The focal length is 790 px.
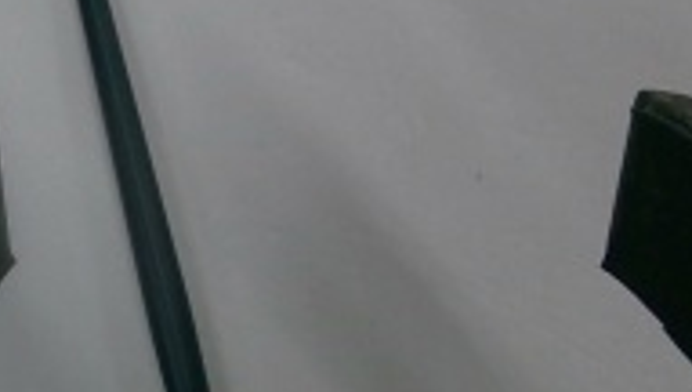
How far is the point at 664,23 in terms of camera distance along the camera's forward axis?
0.554 feet

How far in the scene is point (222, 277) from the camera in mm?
148

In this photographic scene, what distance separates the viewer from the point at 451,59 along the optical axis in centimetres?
16.1

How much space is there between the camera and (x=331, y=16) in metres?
0.159

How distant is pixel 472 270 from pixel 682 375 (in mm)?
44

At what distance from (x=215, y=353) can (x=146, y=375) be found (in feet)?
0.043

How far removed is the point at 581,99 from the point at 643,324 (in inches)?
1.78

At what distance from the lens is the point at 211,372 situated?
0.145 m

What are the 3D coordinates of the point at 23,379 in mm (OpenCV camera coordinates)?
(-59, 33, 140)

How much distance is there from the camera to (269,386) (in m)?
0.146

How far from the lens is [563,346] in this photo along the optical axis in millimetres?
155

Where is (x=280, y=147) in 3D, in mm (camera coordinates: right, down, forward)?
(-13, -10, 154)

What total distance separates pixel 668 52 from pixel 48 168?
127mm

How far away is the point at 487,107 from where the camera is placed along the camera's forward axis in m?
0.161

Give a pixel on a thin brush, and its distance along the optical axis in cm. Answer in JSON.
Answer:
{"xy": [135, 197], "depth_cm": 14.3}
